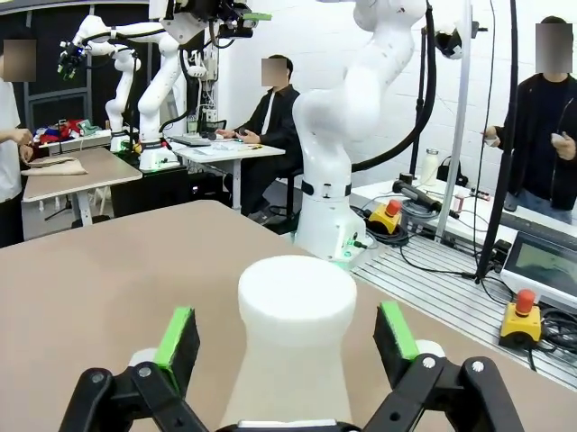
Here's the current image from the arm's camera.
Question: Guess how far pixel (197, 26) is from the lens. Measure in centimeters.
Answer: 45.1 centimeters from the camera.

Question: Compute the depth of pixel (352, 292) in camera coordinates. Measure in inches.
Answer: Maybe 5.2 inches.

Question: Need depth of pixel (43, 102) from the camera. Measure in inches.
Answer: Pixel (43, 102) sits about 130.6 inches away.

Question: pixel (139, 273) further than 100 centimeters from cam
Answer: no

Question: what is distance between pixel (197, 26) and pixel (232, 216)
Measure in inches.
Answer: Straight line: 14.8 inches.

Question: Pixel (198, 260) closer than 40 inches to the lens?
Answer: yes

